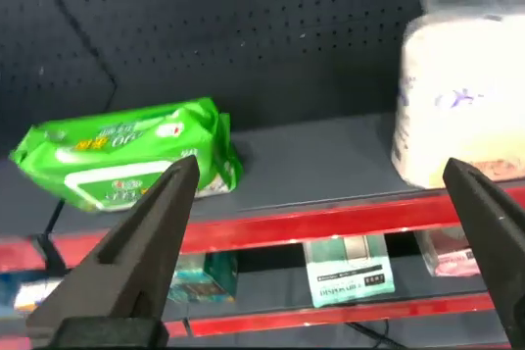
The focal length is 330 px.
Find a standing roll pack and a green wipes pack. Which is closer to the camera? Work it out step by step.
Standing roll pack: pixel (486, 98), depth ≈ 25.9 cm
Green wipes pack: pixel (128, 156), depth ≈ 30.2 cm
Depths: 25.9 < 30.2
Closer to the camera: standing roll pack
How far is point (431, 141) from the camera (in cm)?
30.1
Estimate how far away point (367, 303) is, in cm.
67.4
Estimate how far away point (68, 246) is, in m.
0.375
